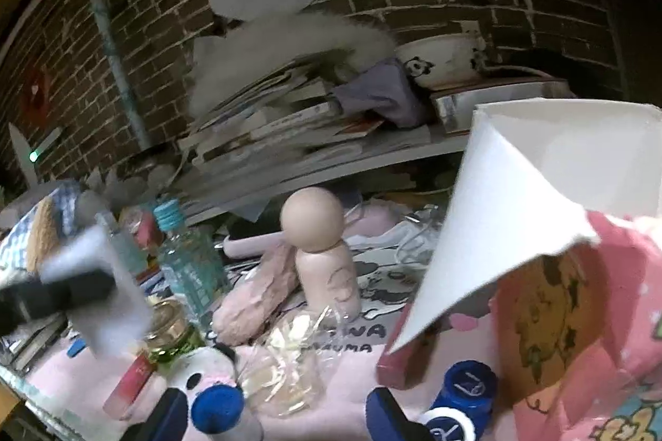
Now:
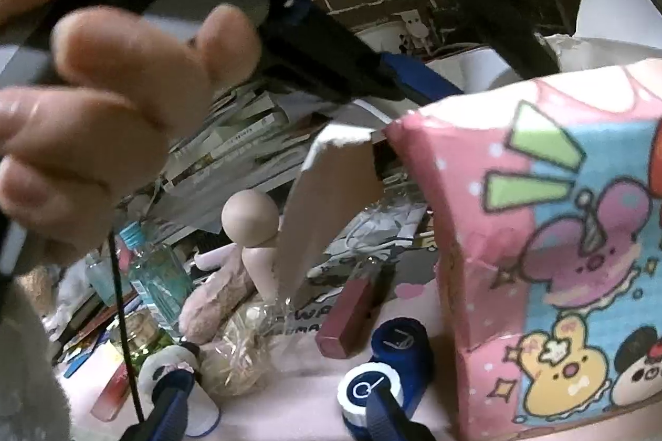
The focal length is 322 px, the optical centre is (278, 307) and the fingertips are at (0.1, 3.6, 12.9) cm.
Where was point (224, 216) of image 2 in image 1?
[285, 216]
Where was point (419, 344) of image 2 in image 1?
[489, 391]
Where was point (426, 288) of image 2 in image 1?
[480, 323]
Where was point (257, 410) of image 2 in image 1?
[305, 435]
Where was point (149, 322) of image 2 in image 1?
[180, 317]
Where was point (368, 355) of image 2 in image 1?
[431, 392]
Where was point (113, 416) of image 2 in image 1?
[128, 415]
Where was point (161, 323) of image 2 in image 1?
[189, 315]
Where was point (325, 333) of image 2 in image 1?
[387, 362]
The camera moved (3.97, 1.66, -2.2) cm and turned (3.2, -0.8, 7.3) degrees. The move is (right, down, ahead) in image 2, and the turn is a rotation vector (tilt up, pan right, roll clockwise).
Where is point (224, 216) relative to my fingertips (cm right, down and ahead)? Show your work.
Match in image 1: (285, 216)
Lens distortion: small
Without the rotation = (285, 216) rotated by (-3.2, 0.8, -7.3) degrees = (279, 235)
Disparity in x = 279 - 224 = 55 px
Pixels from centre = 279 - 278 = 1 px
Depth = (focal length * move right - pixels from centre * move ahead) / disparity = (322 * 3.97 - 1 * (-2.2)) / 55 = (1278.34 - (-2.2)) / 55 = 1280.54 / 55 = 23.3 cm
Right of the camera ≈ -4.1 cm
Down from the camera ≈ -6.9 cm
Offset = (right, down, depth) - fingertips = (-4.1, -6.9, 23.3) - (0.1, 3.6, 12.9) = (-4.2, -10.5, 10.4) cm
Between the fingers? no
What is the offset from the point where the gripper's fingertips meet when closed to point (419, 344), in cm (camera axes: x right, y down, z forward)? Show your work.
Match in image 1: (489, 391)
Lens distortion: too large to triangulate
Estimated depth ≈ 14.1 cm
Right of the camera ≈ 6.7 cm
Down from the camera ≈ 1.7 cm
Offset = (right, down, depth) - fingertips = (6.7, 1.7, 14.1) - (0.1, 3.6, 12.9) = (6.6, -1.9, 1.2) cm
Between the fingers? no
